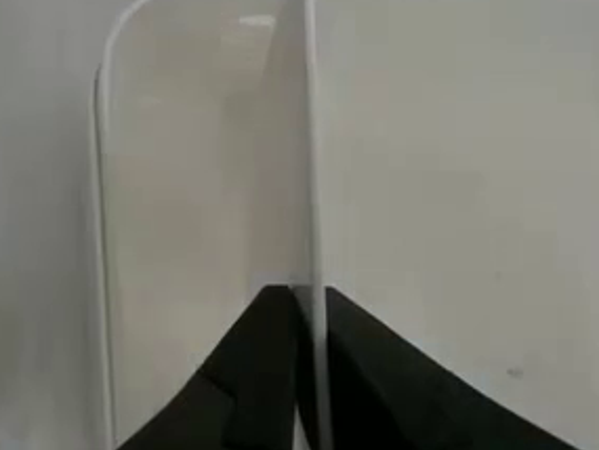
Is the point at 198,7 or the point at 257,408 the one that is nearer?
the point at 257,408

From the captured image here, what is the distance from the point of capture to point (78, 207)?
0.838 feet

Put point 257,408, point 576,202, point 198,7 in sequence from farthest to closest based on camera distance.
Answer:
1. point 576,202
2. point 198,7
3. point 257,408

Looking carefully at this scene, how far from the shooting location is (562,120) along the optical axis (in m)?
0.193

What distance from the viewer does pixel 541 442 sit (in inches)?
2.52

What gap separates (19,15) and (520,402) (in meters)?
0.218

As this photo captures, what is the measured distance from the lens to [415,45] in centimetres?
17.2

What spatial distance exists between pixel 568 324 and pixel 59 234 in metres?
0.175

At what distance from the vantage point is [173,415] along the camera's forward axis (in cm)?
6.6

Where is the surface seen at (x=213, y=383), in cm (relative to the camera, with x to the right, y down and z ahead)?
(-0.9, 1.7, 7.3)

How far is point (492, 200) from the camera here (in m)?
0.189

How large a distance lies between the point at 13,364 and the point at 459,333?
0.157m

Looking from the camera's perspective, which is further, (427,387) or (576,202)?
(576,202)

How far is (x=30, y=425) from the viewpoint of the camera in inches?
9.50

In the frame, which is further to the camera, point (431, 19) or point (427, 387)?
point (431, 19)

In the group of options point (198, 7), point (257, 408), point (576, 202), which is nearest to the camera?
point (257, 408)

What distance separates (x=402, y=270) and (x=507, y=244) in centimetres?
3.2

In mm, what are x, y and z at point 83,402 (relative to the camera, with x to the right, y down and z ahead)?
(-80, 66, 250)

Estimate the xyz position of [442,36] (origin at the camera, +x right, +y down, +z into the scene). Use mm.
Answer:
(36, -47, 174)

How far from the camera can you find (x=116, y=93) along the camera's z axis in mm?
165

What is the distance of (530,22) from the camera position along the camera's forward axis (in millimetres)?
179

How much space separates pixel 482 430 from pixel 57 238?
21.6 centimetres

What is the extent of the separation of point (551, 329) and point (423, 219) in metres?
0.048
